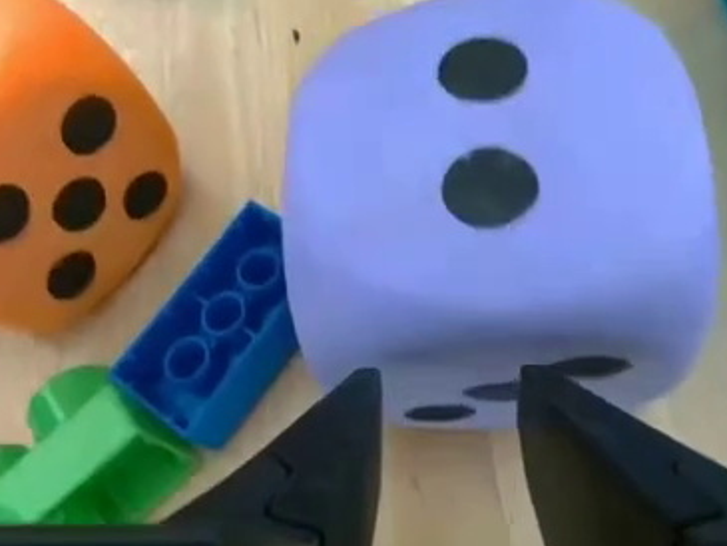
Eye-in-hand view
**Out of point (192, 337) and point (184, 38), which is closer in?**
I'd say point (192, 337).

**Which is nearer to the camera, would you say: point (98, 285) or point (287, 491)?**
Point (287, 491), I think.

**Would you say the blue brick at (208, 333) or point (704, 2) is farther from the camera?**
Point (704, 2), I'd say.

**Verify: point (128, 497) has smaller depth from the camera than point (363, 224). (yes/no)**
no

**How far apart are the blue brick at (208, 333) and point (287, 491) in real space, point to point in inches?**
~5.0 inches

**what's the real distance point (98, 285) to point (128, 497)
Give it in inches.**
Just about 2.6 inches.

